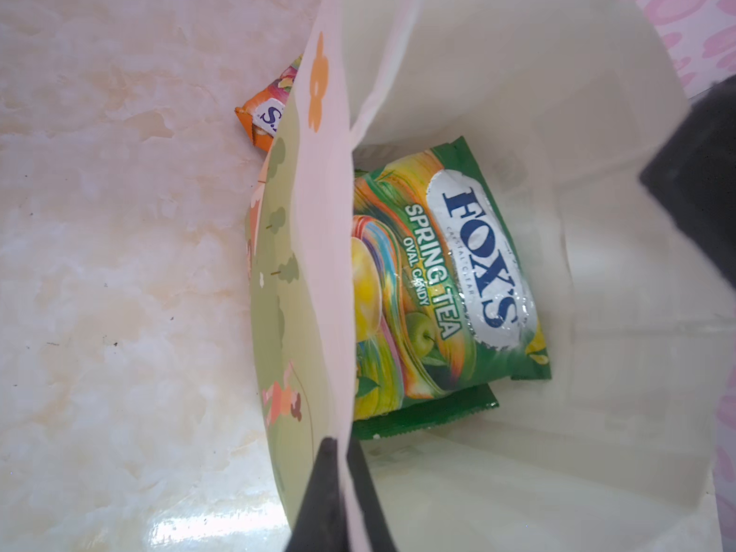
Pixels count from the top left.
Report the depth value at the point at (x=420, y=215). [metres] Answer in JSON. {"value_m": 0.179}
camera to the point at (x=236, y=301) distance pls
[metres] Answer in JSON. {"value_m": 0.291}
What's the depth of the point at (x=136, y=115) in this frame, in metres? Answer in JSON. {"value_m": 0.277}
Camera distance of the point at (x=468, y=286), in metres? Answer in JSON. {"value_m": 0.174}
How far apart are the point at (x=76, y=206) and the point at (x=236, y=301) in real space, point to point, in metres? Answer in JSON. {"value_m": 0.153}
